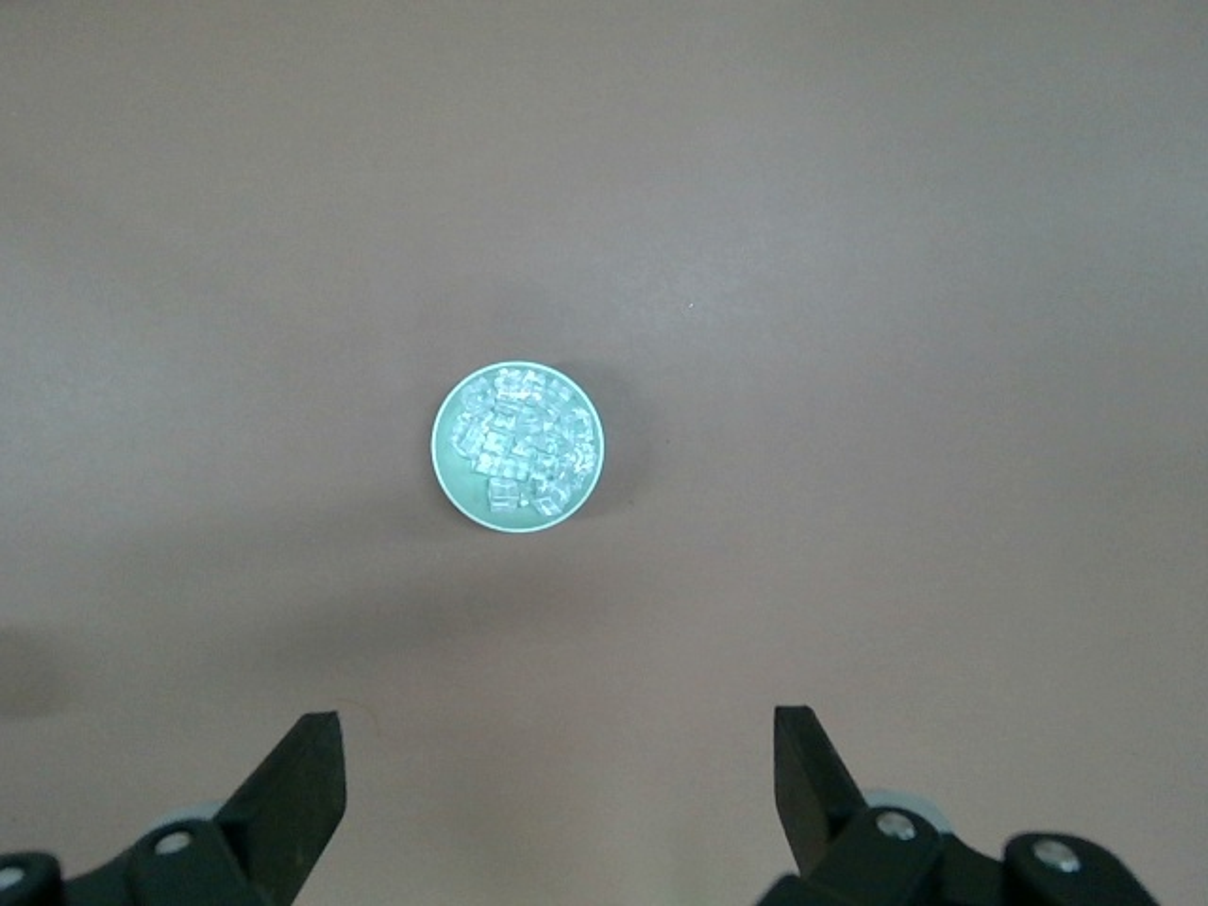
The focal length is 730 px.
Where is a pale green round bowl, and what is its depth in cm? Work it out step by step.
Pixel: (450, 470)
Edges: (457, 508), (578, 386)
Size in pixels = √((578 − 457)² + (508 − 386)²) = 172 px
Actual size ≈ 13.7 cm
Distance from the camera = focal length × actual size / size in pixels = 730 × 13.7 / 172 = 58.1 cm
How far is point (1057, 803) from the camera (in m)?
0.676
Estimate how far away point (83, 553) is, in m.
0.623
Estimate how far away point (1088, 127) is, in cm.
60.6
